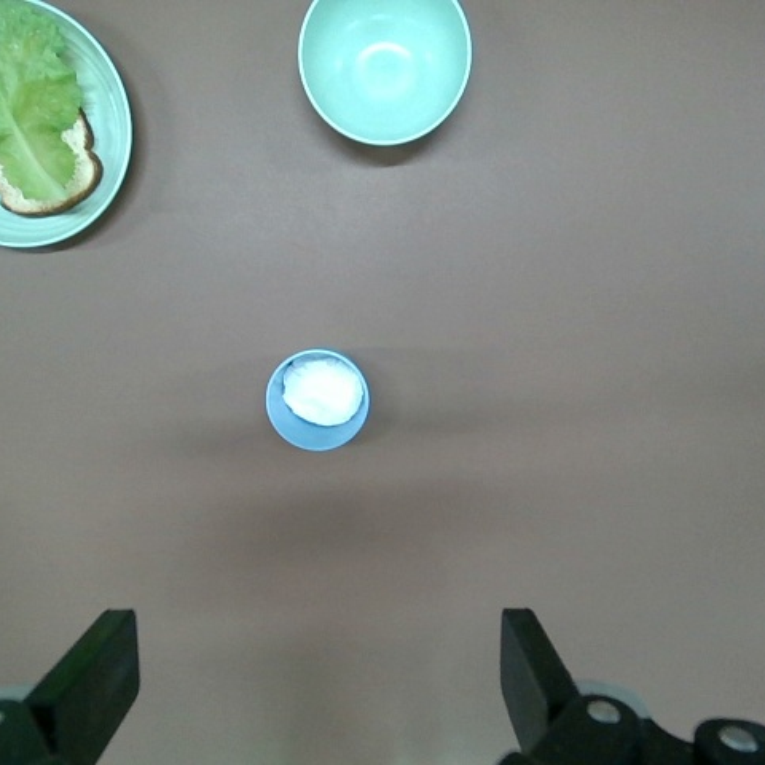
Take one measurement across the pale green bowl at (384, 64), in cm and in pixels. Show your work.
True size: about 13.8 cm
Edges: (300, 72), (469, 72)
Apparent size = 469 - 300 = 169 px
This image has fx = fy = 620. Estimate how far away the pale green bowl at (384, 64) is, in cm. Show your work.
Depth = focal length * true size / apparent size = 620 * 13.8 / 169 = 50.6 cm
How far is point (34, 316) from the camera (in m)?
0.57
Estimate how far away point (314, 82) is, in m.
0.51
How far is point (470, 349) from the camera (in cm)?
57.8
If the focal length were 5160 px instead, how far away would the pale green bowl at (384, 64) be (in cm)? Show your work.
Depth = focal length * true size / apparent size = 5160 * 13.8 / 169 = 421.3 cm
